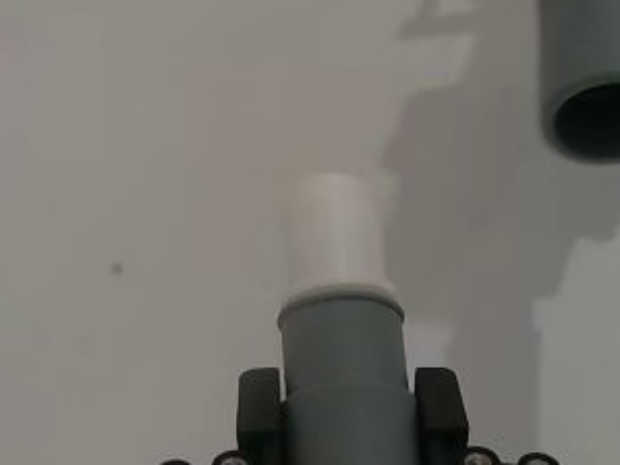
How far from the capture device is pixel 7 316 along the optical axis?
288 mm

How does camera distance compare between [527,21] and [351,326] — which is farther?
[527,21]

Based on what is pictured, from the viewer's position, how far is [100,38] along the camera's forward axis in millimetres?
381

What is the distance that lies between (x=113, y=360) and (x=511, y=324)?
0.423ft

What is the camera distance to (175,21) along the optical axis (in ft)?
1.233

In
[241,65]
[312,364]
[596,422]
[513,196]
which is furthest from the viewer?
[241,65]

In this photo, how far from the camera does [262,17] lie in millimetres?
364

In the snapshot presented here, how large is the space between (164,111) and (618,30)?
0.218 metres

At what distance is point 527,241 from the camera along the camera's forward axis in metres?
0.263

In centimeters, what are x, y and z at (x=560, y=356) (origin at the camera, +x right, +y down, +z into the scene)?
(7.4, 3.6, 23.7)

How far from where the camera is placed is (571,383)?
9.10 inches

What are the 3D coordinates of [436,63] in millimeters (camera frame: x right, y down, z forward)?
(49, -64, 320)

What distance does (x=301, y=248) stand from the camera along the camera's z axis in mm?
157

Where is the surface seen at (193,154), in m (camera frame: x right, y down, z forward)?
(-0.045, -0.030, 0.322)

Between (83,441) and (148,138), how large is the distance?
131mm

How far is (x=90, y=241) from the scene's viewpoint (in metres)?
0.303

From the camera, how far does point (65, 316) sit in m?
0.283

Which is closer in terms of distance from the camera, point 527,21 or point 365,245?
point 365,245

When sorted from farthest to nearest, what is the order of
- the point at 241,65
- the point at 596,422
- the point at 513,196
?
the point at 241,65
the point at 513,196
the point at 596,422

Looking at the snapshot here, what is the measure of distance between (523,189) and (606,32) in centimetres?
12.1

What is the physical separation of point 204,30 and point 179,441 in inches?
7.71

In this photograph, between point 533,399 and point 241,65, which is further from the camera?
point 241,65

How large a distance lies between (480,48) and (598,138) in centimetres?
15.8
